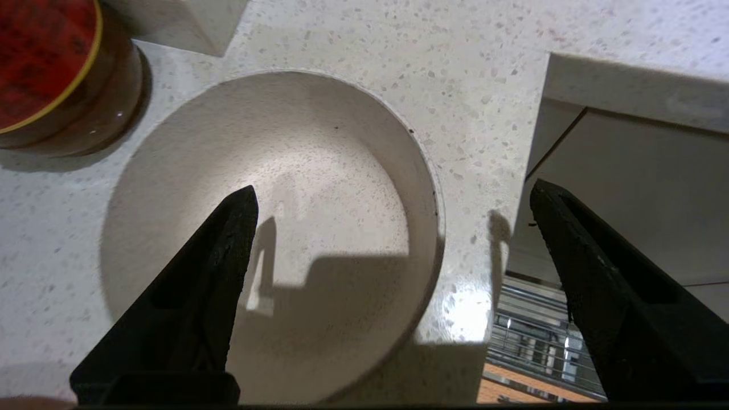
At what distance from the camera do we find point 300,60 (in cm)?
21.2

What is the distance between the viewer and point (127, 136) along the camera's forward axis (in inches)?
8.47

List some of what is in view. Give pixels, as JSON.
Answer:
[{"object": "bowl", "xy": [273, 228]}]

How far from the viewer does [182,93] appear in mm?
216
